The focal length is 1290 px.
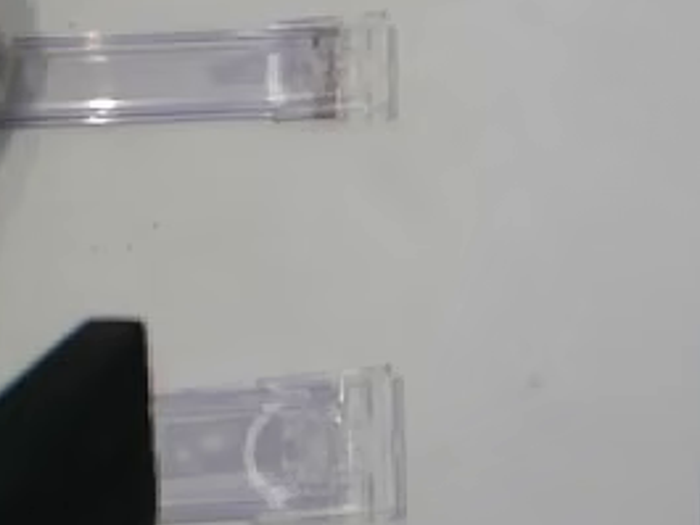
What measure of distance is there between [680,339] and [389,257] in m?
0.084

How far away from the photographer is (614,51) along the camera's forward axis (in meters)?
0.402

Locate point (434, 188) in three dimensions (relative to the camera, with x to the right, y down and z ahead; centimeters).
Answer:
(2.5, -2.2, 38.0)

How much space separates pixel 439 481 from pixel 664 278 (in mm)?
86

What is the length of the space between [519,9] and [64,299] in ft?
0.554

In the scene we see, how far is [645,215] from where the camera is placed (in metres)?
0.370

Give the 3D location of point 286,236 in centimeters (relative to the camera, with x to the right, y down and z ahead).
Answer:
(-1.8, -0.8, 37.5)

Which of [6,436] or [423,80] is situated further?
[423,80]

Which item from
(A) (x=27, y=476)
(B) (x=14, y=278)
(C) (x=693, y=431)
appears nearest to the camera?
(A) (x=27, y=476)

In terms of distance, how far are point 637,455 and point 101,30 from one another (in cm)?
21.7

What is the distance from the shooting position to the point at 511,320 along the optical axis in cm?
35.6

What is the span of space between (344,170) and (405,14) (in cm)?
6.4

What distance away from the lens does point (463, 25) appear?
41.2 centimetres

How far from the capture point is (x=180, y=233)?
379 millimetres

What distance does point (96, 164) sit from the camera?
1.291 ft

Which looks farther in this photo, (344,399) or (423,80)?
(423,80)

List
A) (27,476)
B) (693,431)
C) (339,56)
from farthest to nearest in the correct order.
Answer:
1. (339,56)
2. (693,431)
3. (27,476)

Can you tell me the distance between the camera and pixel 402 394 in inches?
13.71

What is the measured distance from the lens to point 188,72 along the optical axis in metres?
0.409

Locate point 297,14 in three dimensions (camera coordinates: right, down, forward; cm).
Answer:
(-1.7, -8.1, 41.8)

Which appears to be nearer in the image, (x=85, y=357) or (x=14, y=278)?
(x=85, y=357)

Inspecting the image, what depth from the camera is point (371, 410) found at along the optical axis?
0.346 metres

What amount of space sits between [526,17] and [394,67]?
4.7 centimetres
